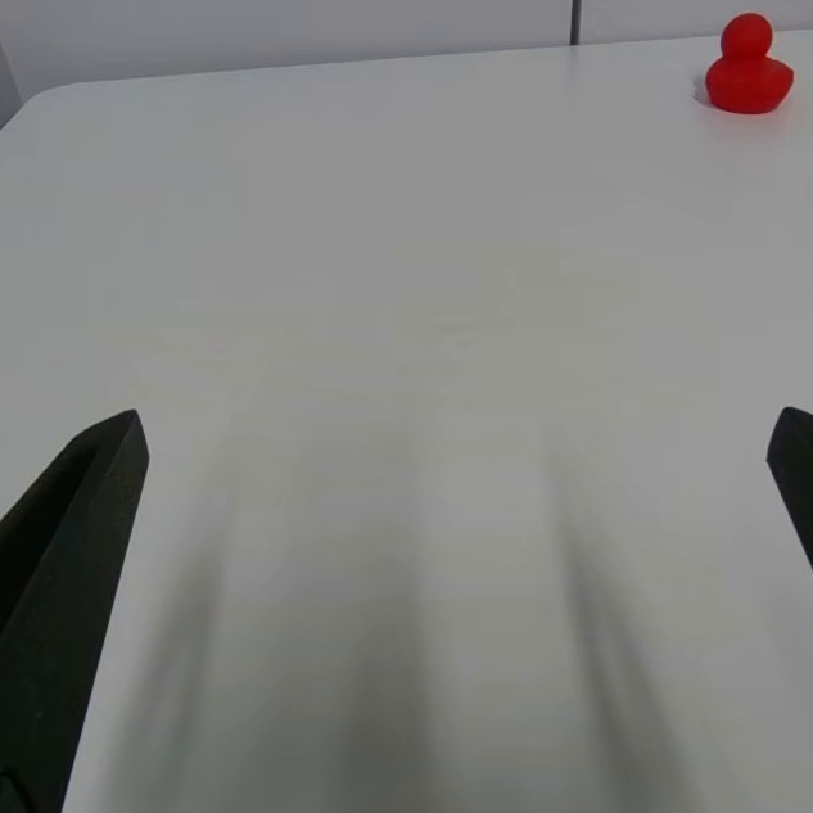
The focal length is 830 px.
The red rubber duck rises 4 centimeters from the table.
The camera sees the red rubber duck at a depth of 45 centimeters.
